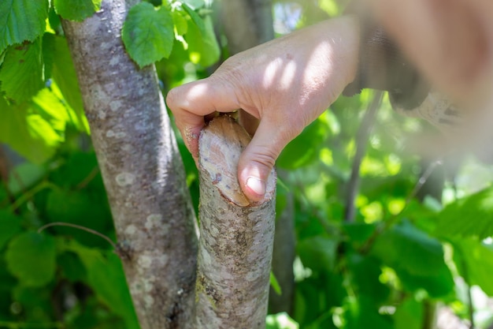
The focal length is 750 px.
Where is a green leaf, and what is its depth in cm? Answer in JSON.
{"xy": [68, 83], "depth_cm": 56.8}
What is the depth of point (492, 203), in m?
0.622
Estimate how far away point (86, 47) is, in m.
0.505
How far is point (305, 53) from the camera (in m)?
0.473
